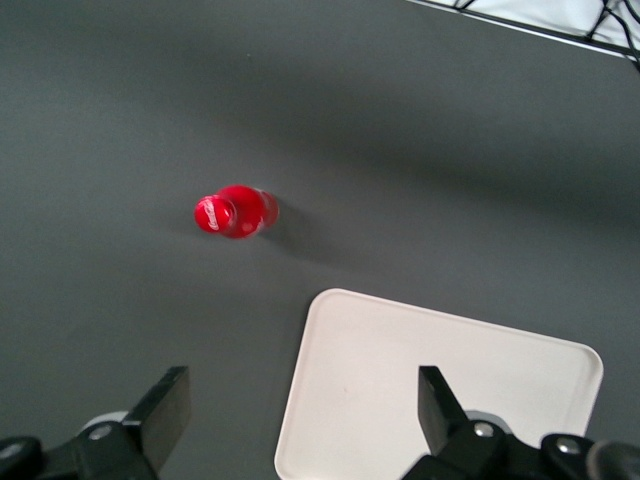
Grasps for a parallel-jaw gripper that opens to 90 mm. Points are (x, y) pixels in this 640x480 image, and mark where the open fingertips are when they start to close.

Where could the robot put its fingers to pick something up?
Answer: [[219, 255], [241, 176]]

